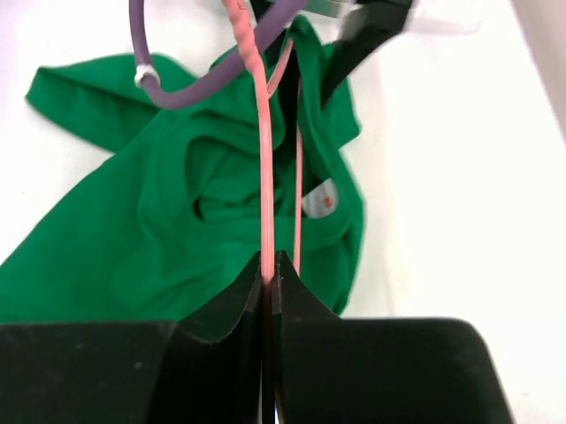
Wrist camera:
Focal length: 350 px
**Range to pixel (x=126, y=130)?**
Around 29.5 centimetres.

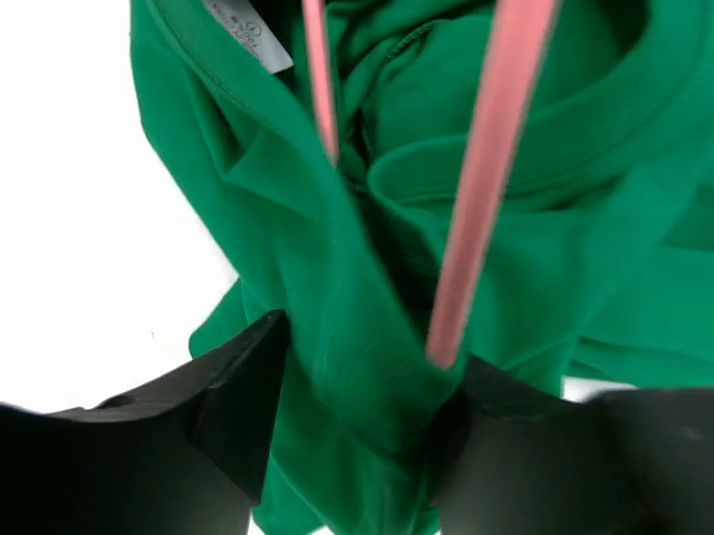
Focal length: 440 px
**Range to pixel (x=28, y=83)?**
Around 19.8 centimetres.

